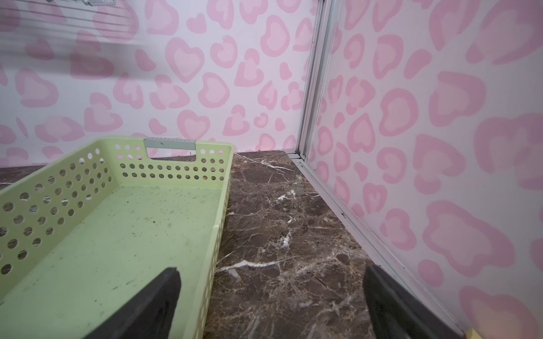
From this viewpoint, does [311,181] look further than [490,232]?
Yes

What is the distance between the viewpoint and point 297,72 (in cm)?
47.6

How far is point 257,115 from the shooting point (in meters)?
0.495

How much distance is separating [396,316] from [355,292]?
17.4cm

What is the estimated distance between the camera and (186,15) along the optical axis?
364mm

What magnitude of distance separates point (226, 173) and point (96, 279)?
172 mm

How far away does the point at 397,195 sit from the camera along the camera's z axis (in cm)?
32.1

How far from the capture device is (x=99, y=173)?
291 mm

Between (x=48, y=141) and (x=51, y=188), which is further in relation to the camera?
(x=48, y=141)

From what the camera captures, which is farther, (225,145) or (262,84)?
(262,84)

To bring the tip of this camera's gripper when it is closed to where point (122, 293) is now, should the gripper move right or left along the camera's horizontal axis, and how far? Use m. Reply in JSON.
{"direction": "left", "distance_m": 0.152}

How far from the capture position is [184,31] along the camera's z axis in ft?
1.225

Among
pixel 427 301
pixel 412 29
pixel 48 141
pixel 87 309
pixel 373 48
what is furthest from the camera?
pixel 48 141

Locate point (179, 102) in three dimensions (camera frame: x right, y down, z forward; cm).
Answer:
(-20.2, -14.1, 42.6)

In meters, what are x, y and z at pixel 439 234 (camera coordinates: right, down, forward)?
(0.240, 0.084, 0.267)

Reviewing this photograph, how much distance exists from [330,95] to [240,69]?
220mm

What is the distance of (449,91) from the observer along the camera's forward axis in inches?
9.67

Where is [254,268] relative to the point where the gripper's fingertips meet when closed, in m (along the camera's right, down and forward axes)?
(-0.019, 0.061, 0.136)

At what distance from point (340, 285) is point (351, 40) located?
0.417 meters

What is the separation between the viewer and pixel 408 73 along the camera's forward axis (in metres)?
0.291

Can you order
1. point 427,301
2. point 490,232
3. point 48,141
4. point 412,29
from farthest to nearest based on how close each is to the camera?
point 48,141 → point 412,29 → point 427,301 → point 490,232

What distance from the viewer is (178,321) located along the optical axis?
18.0 centimetres

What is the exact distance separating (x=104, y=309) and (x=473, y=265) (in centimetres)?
41.5

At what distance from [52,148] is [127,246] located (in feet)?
1.105

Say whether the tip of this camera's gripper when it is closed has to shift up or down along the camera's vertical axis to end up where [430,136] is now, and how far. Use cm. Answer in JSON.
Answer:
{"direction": "up", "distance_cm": 9.5}

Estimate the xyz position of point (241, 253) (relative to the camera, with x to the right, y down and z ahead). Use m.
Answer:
(-0.036, 0.101, 0.246)

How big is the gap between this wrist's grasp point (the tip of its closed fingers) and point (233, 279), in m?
0.146
